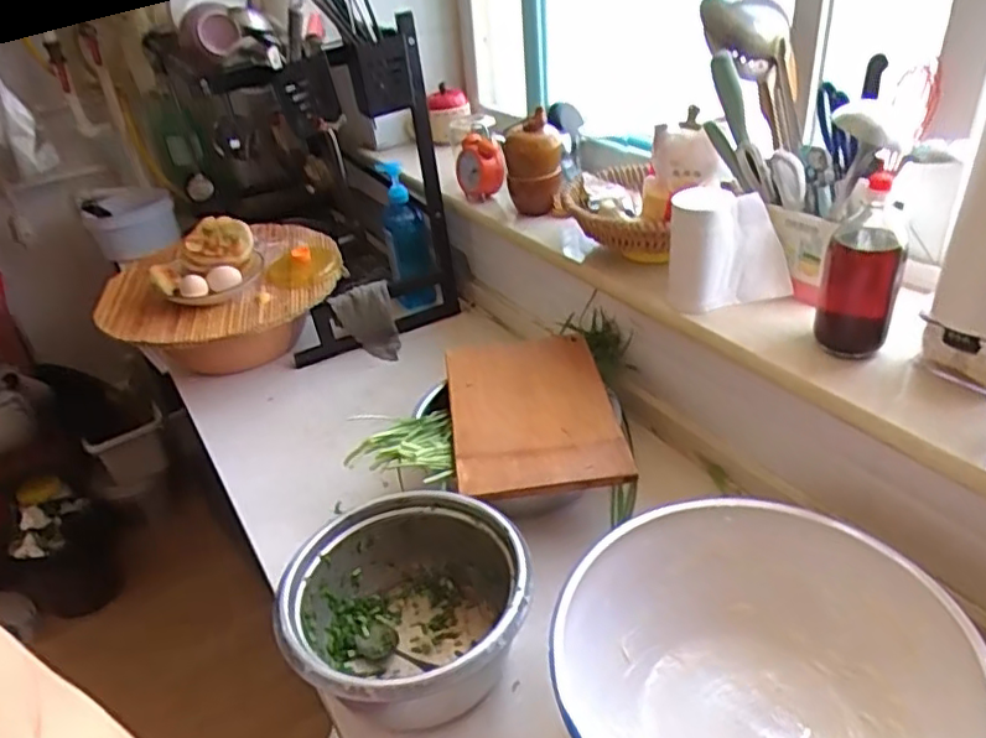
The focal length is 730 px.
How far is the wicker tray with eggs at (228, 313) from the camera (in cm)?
123.8
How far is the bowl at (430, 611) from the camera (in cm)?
72.1
